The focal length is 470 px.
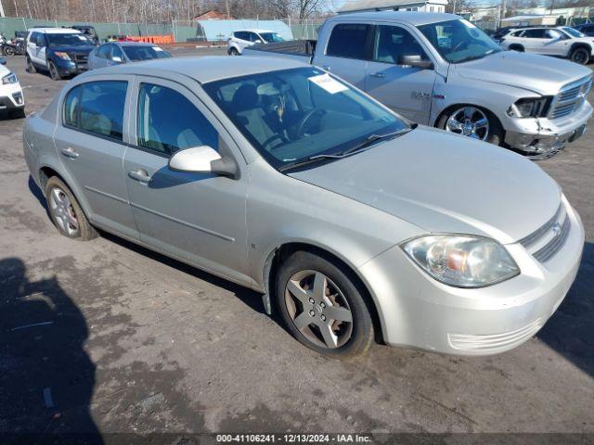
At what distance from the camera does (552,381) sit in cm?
262

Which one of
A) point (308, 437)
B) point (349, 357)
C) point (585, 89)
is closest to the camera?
point (308, 437)

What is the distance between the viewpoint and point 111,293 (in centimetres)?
375

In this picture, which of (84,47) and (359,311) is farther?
(84,47)

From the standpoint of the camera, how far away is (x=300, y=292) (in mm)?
2836

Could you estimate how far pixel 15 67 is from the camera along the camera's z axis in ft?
75.7

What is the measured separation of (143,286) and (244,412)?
1686 mm

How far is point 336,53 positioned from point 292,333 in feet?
17.8

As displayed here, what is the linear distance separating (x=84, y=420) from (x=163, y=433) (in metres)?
0.47

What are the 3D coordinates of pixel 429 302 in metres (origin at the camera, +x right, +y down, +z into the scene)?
(0.66, 0.40, 2.32)

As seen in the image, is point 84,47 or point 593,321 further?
point 84,47

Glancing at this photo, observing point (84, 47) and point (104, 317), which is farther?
point (84, 47)

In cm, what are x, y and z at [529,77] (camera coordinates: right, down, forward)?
(284, -177, 570)

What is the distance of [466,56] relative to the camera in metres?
6.45

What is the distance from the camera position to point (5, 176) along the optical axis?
6824 mm

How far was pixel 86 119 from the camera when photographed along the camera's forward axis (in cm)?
404

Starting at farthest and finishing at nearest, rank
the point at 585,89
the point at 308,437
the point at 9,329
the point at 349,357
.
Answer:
1. the point at 585,89
2. the point at 9,329
3. the point at 349,357
4. the point at 308,437

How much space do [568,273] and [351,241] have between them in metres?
1.20

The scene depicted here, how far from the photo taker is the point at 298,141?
3.12m

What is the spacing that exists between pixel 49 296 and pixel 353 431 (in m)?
2.68

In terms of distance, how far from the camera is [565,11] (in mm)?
67375

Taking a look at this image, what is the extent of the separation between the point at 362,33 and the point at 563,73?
2.78m

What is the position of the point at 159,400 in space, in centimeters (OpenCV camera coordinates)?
(-78, 100, 264)
